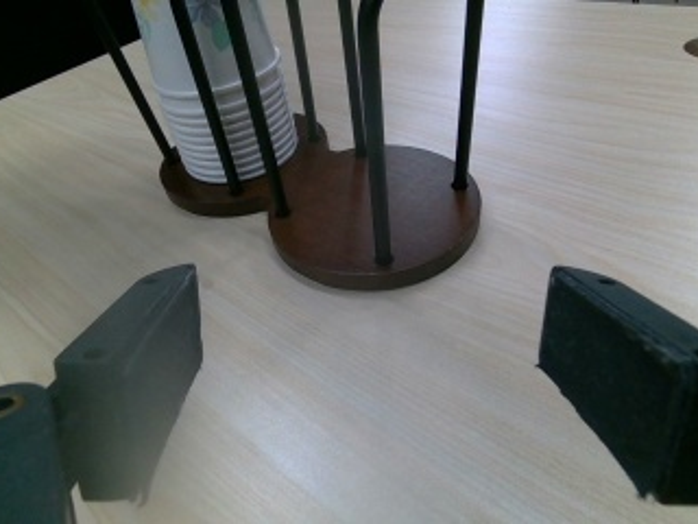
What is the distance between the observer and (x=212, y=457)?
16.2cm

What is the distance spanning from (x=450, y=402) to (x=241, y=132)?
6.80 inches

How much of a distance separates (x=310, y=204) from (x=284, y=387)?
102 millimetres

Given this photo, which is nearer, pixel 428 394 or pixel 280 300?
pixel 428 394

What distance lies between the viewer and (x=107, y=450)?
0.201ft

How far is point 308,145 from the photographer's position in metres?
0.291

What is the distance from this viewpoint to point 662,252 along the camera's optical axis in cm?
20.9

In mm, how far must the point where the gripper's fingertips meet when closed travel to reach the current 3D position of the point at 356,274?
93

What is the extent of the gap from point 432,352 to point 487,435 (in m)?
0.037

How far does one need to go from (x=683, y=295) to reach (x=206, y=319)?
19.7cm

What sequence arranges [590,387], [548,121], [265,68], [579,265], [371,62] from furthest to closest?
[548,121]
[265,68]
[579,265]
[371,62]
[590,387]

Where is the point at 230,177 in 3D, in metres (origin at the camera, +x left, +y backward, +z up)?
(0.064, -0.253, 0.045)

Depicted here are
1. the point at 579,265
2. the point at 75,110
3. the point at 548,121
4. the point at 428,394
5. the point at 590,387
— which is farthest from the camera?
the point at 75,110

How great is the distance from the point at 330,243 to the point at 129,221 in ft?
0.434

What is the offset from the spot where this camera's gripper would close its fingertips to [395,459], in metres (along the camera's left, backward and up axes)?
(-0.011, -0.043, -0.058)

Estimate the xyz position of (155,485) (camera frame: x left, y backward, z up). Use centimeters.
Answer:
(6.5, -15.7, -7.6)

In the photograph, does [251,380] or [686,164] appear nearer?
[251,380]

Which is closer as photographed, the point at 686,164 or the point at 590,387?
the point at 590,387

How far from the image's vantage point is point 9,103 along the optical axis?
0.448 m

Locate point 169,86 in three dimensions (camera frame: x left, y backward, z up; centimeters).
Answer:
(9.2, -23.8, 9.0)

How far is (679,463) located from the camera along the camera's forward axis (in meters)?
0.069

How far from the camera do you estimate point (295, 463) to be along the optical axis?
158 millimetres

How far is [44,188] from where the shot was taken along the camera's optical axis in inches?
12.42

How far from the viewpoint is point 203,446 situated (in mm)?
166

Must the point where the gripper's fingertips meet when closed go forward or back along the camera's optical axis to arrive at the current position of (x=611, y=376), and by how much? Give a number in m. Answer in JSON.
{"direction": "back", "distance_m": 0.034}

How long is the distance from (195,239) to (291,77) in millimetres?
211

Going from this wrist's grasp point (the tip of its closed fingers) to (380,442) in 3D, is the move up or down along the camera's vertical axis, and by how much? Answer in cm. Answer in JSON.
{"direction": "down", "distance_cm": 5.4}
